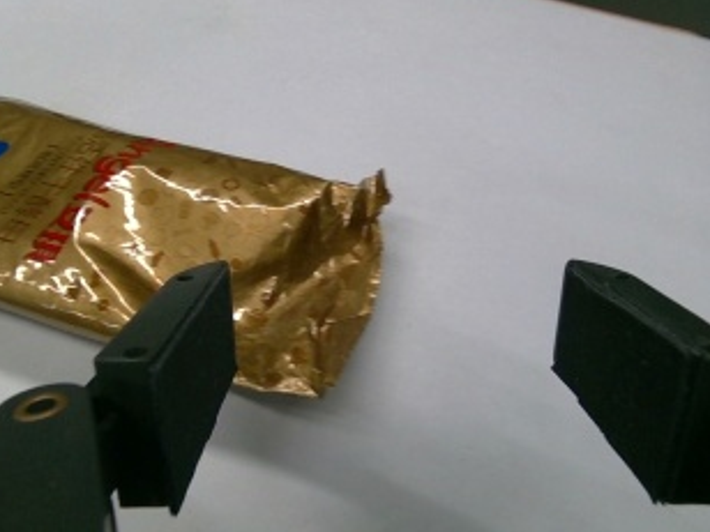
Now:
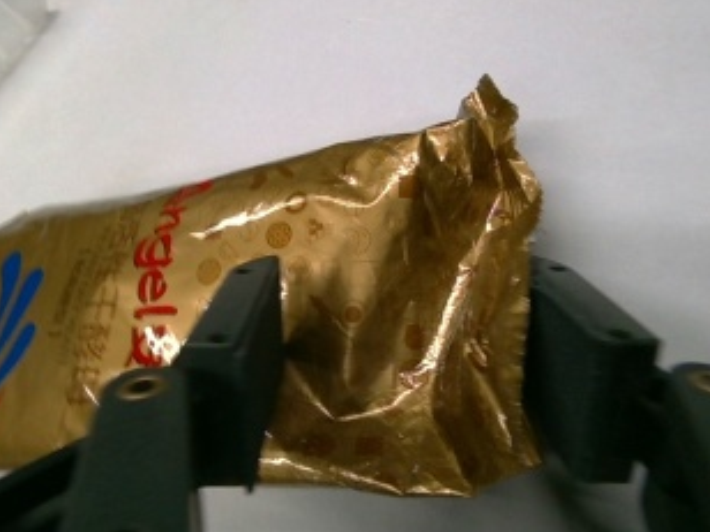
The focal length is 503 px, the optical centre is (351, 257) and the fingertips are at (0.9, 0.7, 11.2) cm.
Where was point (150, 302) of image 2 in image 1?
[91, 192]
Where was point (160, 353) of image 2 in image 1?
[76, 225]
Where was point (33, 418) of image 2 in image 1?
out of view
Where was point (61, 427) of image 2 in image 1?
out of view
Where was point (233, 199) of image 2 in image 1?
[187, 162]
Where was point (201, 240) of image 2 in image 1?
[151, 176]
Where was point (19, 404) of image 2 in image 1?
out of view
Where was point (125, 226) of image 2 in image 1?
[95, 142]
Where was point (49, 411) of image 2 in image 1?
out of view
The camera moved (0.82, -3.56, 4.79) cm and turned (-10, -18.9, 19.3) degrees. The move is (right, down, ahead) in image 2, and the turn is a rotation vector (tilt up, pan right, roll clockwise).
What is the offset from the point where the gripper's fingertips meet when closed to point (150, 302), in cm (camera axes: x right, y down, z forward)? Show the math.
Same point in image 1: (91, 192)
Lens distortion: small
With the camera's turn undone = (91, 192) rotated by (10, 18.9, -19.3) degrees = (251, 170)
Shift in y = 170 - 302 = -132 px
Pixels from centre = 170 - 257 = -87 px
Depth = (focal length * move down - pixels from centre * move ahead) / shift = (503 * (-3.56) - (-87) * 4.79) / (-132) = (-1790.68 - (-416.73)) / (-132) = -1373.95 / (-132) = 10.4 cm
Right of the camera = (x - centre x) * depth / focal length = (150 - 351) * 10.4 / 503 = -4.2 cm
Down from the camera = (y - centre y) * depth / focal length = (302 - 257) * 10.4 / 503 = 0.9 cm
From the fingertips = (right, down, depth) - fingertips = (-4.2, 0.9, 10.4) - (0.9, 0.7, 11.2) = (-5.1, 0.2, -0.8) cm
Would the fingertips close on that exact spot? no
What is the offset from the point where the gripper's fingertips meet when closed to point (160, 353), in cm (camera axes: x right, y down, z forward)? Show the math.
Same point in image 1: (76, 225)
Lens distortion: small
With the camera's turn undone = (76, 225) rotated by (10, 18.9, -19.3) degrees = (251, 203)
Shift in y = 203 - 353 = -150 px
Pixels from centre = 203 - 257 = -54 px
Depth = (focal length * move down - pixels from centre * move ahead) / shift = (503 * (-3.56) - (-54) * 4.79) / (-150) = (-1790.68 - (-258.66)) / (-150) = -1532.02 / (-150) = 10.2 cm
Right of the camera = (x - centre x) * depth / focal length = (160 - 351) * 10.2 / 503 = -3.9 cm
Down from the camera = (y - centre y) * depth / focal length = (353 - 257) * 10.2 / 503 = 1.9 cm
From the fingertips = (right, down, depth) - fingertips = (-3.9, 1.9, 10.2) - (0.9, 0.7, 11.2) = (-4.8, 1.2, -1.0) cm
Would the fingertips close on that exact spot? maybe
